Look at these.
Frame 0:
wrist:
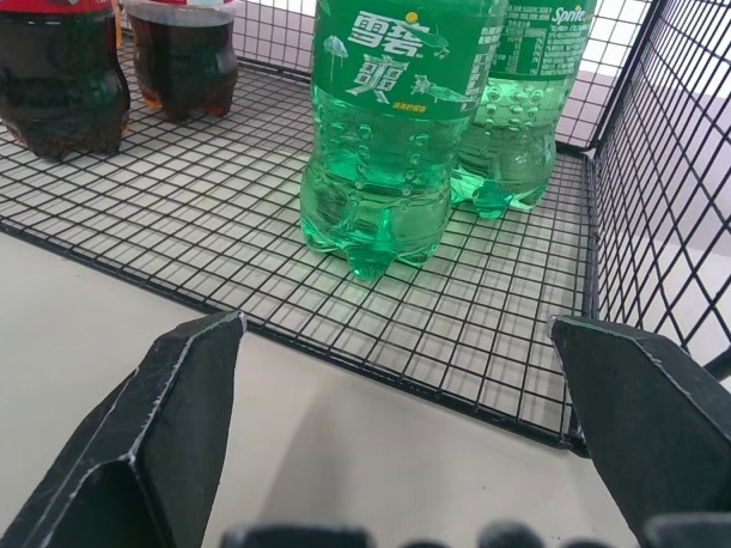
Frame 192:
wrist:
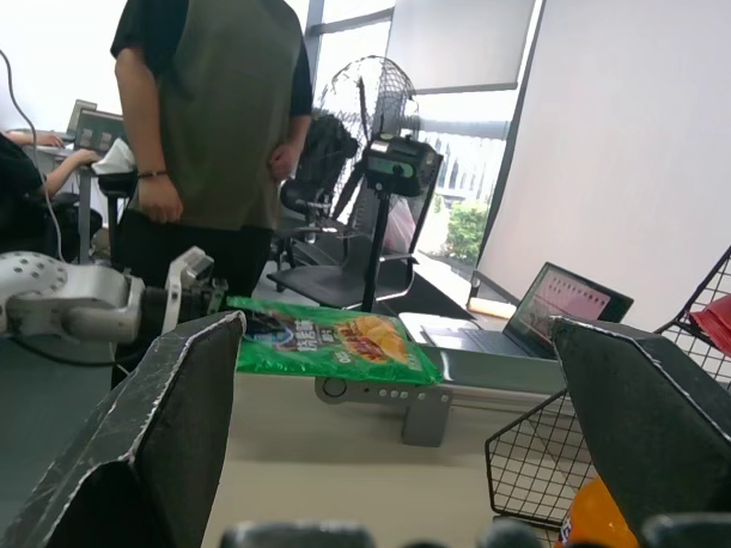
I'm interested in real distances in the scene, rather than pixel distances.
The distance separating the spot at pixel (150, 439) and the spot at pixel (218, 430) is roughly 2.3 centimeters.
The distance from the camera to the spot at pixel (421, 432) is 47.0 centimeters.
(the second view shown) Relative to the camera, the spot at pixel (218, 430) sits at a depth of 8.2 centimeters.
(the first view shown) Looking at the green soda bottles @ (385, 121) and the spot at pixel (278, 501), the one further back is the green soda bottles @ (385, 121).
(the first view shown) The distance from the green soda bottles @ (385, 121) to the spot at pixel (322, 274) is 6.8 centimeters.
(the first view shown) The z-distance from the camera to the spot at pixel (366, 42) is 15.0 centimeters.
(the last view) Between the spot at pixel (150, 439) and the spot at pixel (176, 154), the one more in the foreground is the spot at pixel (150, 439).
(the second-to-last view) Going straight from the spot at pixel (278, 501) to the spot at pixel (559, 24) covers 21.9 centimeters.
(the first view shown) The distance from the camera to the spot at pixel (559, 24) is 20.8 centimeters.
